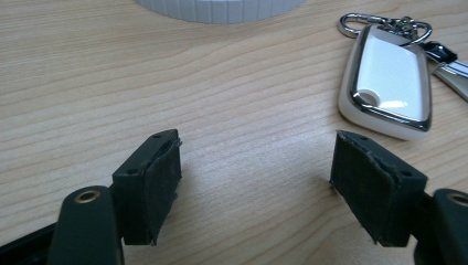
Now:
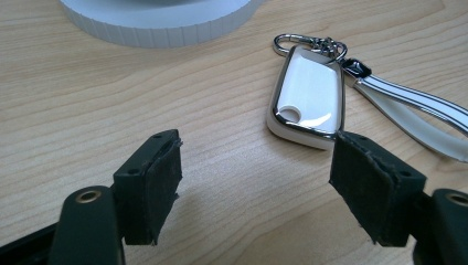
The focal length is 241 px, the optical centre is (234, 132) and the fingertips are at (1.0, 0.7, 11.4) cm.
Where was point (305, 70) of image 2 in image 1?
[381, 52]
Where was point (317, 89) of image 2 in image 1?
[397, 73]
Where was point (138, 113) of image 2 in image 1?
[198, 89]
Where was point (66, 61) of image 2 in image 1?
[122, 33]
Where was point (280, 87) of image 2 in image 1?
[358, 69]
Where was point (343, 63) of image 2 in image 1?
[424, 46]
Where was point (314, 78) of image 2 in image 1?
[391, 61]
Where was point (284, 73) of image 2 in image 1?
[359, 54]
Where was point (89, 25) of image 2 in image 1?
out of view
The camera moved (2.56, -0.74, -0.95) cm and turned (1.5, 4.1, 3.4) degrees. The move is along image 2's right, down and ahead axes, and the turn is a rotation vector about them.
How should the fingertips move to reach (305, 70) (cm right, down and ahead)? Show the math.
In image 1: (381, 52)
Lens distortion: small
With the camera's turn undone = (381, 52) rotated by (-1.5, -4.1, -3.4) degrees = (353, 54)
Parallax in x = 353 - 305 = 48 px
Pixels from centre = 353 - 234 = 119 px
Depth = (focal length × move right - pixels from centre × move ahead) / parallax = (241 × 2.56 - 119 × (-0.95)) / 48 = (616.96 - (-113.05)) / 48 = 730.01 / 48 = 15.2 cm
Right of the camera = (x - centre x) × depth / focal length = (305 - 234) × 15.2 / 241 = 4.5 cm
Down from the camera = (y - centre y) × depth / focal length = (70 - 132) × 15.2 / 241 = -3.9 cm
From the fingertips = (right, down, depth) - fingertips = (4.5, -3.9, 15.2) - (1.0, 0.7, 11.4) = (3.5, -4.6, 3.8) cm
Would closing now pinch that exact spot? no
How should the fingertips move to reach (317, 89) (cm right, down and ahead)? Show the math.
In image 1: (397, 73)
Lens distortion: small
With the camera's turn undone = (397, 73) rotated by (-1.5, -4.1, -3.4) degrees = (369, 73)
Parallax in x = 369 - 317 = 52 px
Pixels from centre = 369 - 234 = 135 px
Depth = (focal length × move right - pixels from centre × move ahead) / parallax = (241 × 2.56 - 135 × (-0.95)) / 52 = (616.96 - (-128.25)) / 52 = 745.21 / 52 = 14.3 cm
Right of the camera = (x - centre x) × depth / focal length = (317 - 234) × 14.3 / 241 = 4.9 cm
Down from the camera = (y - centre y) × depth / focal length = (89 - 132) × 14.3 / 241 = -2.6 cm
From the fingertips = (right, down, depth) - fingertips = (4.9, -2.6, 14.3) - (1.0, 0.7, 11.4) = (3.9, -3.3, 2.9) cm
Would closing now pinch that exact spot? no
